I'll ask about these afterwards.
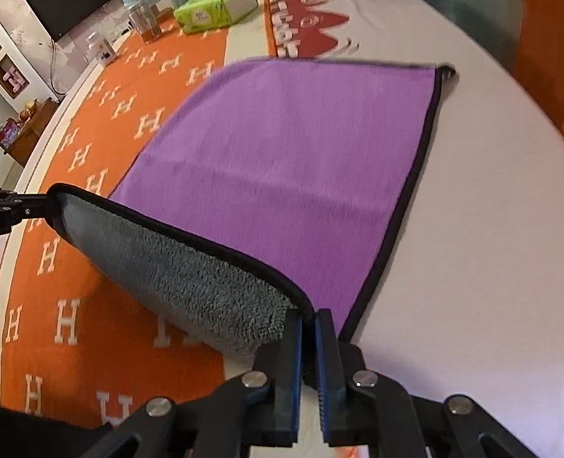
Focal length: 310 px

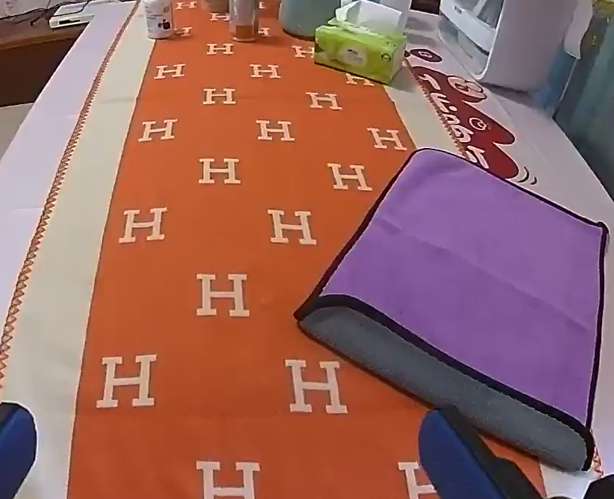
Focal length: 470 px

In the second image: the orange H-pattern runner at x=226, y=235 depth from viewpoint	17.9 inches
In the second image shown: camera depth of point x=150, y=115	23.2 inches
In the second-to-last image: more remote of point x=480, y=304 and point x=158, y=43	point x=158, y=43
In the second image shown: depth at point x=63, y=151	20.5 inches
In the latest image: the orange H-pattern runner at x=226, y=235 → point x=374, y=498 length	11.0 inches
